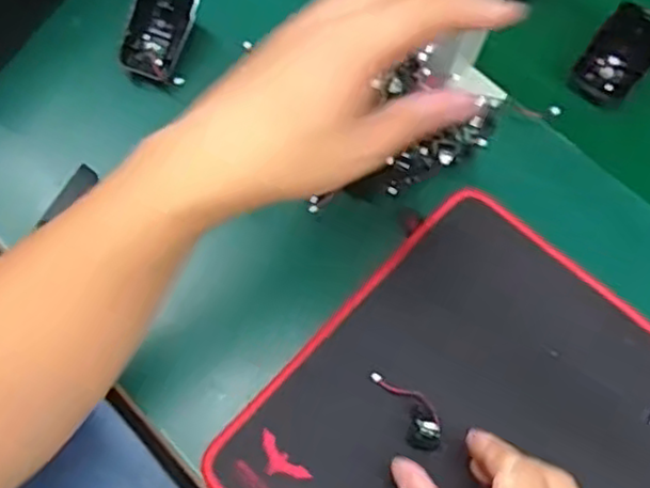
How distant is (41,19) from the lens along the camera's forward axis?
0.54 m

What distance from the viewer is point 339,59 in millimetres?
327

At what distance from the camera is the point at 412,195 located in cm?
52.3

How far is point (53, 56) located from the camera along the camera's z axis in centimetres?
54.3

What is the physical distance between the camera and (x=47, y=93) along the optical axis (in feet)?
1.78

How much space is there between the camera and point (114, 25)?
1.793ft
